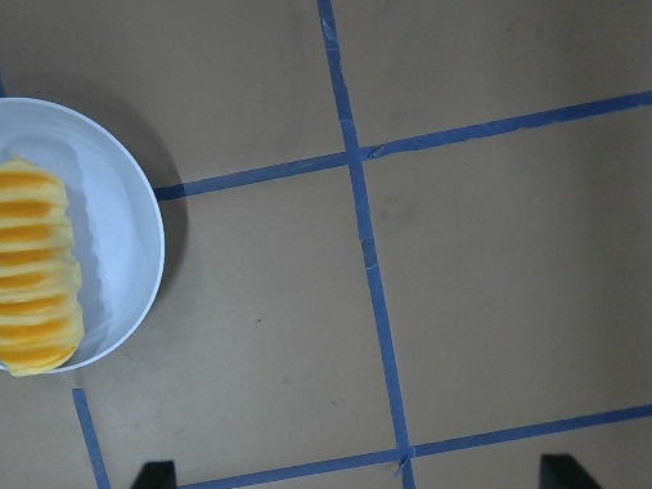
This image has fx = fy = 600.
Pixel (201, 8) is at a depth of 17 inches.
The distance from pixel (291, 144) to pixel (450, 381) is 9 inches.
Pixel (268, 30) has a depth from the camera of 17 inches.
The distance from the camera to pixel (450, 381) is 18 inches.
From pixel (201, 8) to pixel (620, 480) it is 19 inches.
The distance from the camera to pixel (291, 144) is 17 inches.
